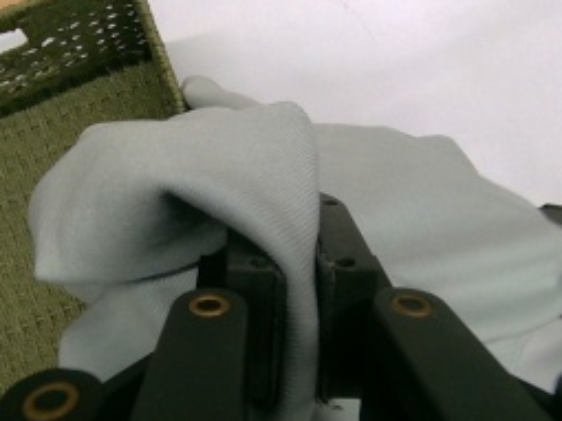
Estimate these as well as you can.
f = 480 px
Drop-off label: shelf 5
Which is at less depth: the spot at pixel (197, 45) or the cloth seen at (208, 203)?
cloth seen at (208, 203)
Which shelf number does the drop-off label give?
Shelf 5.
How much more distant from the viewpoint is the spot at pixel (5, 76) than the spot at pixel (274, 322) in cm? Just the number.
26.4
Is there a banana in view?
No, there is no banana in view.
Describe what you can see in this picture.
A black gripper is holding a pale grey cloth that drapes partly over a green woven basket and partly over a white surface.
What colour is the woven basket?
The woven basket is olive green.
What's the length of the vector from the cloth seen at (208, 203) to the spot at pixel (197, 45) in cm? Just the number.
37.1
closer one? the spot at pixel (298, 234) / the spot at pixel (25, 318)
spot at pixel (298, 234)
